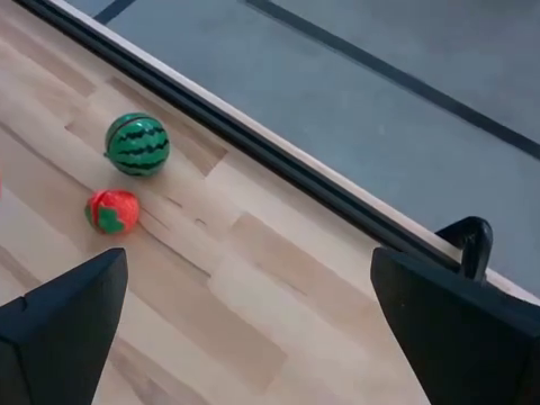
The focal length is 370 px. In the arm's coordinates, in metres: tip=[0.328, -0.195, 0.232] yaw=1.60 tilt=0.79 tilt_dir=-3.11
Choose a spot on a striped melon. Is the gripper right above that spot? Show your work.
Striped melon: at (135, 140)
Spot straight below the gripper: (238, 334)
Gap right in the image ≈ -0.096 m
Gap up in the image ≈ 0.165 m
Image right, in the arm's axes = (cos(yaw), sin(yaw)) = (cos(1.60), sin(1.60)) = (-0.029, 1.000)
Image up, in the arm's axes = (-sin(yaw), cos(yaw)) = (-1.000, -0.029)
Move = gap right × image right + gap up × image up = -0.096 × (-0.029, 1.000) + 0.165 × (-1.000, -0.029) = (-0.162, -0.101) m
New position = tip + move = (0.328, -0.195) + (-0.162, -0.101) = (0.166, -0.296) m
Distance to move = √((-0.162)² + (-0.101)²) = 0.191 m
Lined up (within 0.02 m)? 0.191 ≥ 0.02, so no
